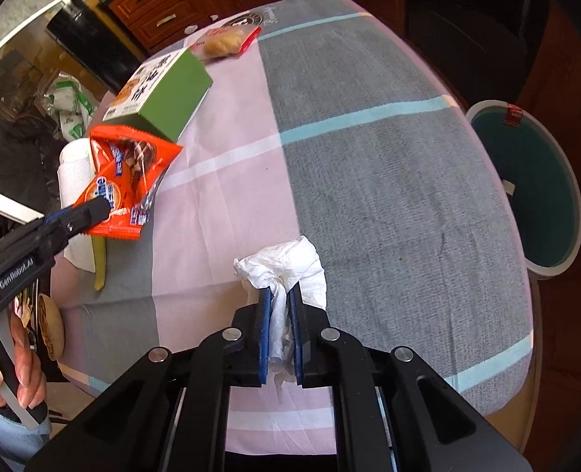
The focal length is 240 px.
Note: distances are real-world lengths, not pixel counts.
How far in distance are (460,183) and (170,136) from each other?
0.264 m

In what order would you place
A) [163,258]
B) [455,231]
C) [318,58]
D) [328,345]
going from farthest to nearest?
1. [318,58]
2. [163,258]
3. [455,231]
4. [328,345]

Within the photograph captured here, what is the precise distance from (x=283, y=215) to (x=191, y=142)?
5.27 inches

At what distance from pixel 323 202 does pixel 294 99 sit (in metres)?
0.110

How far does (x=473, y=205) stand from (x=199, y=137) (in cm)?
24.9

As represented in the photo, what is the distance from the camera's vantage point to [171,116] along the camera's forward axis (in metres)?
0.199

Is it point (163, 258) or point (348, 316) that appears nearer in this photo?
point (348, 316)

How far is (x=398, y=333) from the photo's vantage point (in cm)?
12.6

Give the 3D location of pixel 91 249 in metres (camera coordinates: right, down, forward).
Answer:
(-0.228, 0.017, 0.204)

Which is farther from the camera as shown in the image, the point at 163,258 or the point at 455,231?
the point at 163,258

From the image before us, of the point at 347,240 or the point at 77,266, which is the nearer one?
the point at 347,240

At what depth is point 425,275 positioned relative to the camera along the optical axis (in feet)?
0.430

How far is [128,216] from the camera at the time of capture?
149mm

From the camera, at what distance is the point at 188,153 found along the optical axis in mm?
210

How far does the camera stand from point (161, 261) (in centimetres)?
18.3

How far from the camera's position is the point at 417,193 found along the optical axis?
0.145 m

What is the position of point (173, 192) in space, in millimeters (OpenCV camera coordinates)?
(-108, -41, 200)

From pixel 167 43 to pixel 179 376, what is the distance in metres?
1.544

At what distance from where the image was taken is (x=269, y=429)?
0.125 metres

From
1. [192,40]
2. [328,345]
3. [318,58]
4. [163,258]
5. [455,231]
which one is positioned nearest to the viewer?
[328,345]

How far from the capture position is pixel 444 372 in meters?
0.109

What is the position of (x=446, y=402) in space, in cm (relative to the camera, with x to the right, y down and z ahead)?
(4.6, 4.8, 4.5)
